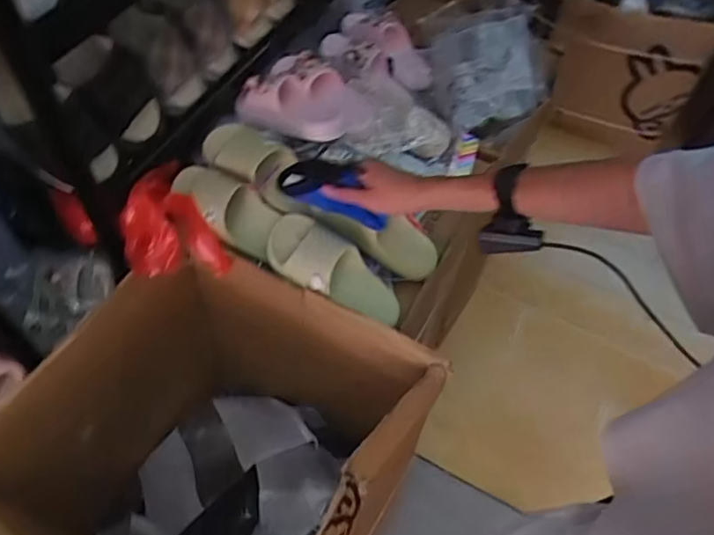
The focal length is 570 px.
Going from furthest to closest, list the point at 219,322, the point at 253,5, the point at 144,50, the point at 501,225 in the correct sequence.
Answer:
the point at 219,322, the point at 253,5, the point at 144,50, the point at 501,225

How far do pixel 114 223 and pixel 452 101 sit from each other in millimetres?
733

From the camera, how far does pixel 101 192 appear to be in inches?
31.59

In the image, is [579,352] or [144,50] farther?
[579,352]

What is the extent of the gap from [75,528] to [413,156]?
1016 millimetres

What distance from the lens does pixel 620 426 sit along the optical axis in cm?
38.3

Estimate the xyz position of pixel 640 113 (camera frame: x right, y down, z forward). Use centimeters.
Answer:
(101.4, -55.1, 208.1)

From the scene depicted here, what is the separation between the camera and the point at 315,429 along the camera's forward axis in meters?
1.24

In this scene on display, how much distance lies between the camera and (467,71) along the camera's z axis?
1.23 m

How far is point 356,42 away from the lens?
47.28 inches

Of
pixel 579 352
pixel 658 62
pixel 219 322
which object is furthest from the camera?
pixel 658 62

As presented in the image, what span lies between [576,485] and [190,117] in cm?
151.1

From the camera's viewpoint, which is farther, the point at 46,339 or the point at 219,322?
the point at 219,322

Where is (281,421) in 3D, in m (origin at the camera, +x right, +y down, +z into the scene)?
(-0.161, 0.328, 1.194)

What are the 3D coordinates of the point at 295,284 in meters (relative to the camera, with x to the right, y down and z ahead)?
(-0.093, 0.026, 0.846)

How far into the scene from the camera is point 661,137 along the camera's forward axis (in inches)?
83.93

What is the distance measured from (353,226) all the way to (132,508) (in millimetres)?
844

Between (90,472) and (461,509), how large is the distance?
0.90 metres

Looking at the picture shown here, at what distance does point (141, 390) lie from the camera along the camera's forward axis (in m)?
1.20

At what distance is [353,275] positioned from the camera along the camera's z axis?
84.8cm

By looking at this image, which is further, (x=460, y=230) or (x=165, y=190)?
(x=460, y=230)

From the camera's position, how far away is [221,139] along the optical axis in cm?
93.5

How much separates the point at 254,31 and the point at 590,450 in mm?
1496
